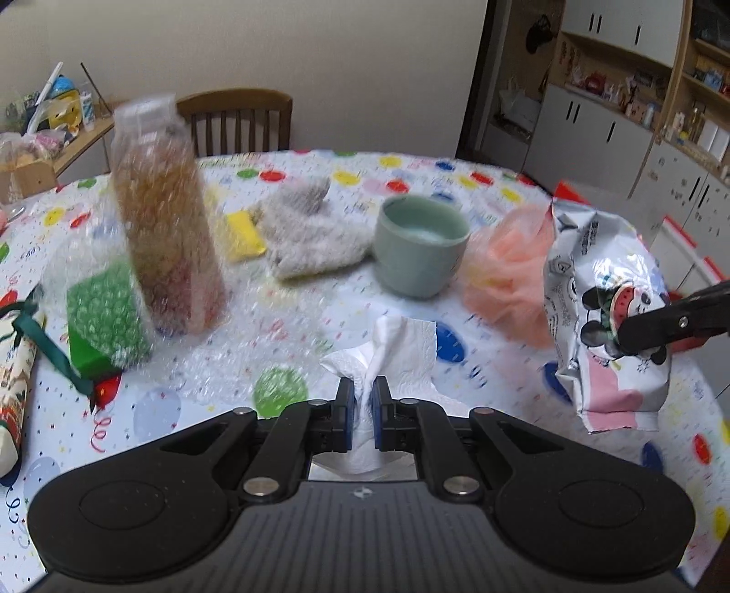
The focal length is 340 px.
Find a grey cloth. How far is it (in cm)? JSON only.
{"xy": [308, 241], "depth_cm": 32.2}
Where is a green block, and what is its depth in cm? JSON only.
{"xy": [102, 311], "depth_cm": 18.5}
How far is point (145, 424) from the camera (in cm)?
19.4
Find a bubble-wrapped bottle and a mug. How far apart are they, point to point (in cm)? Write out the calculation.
Bubble-wrapped bottle: pixel (155, 175), depth ≈ 16.9 cm
Mug: pixel (409, 250), depth ≈ 26.8 cm
Gap in the image plane ≈ 16.6 cm
Depth gap = 26.8 - 16.9 = 9.9 cm
Straight-line distance = √(gap in the image plane² + depth gap²) = √(16.6² + 9.9²) = 19.3 cm
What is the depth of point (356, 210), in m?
0.422
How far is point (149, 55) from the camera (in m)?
0.718
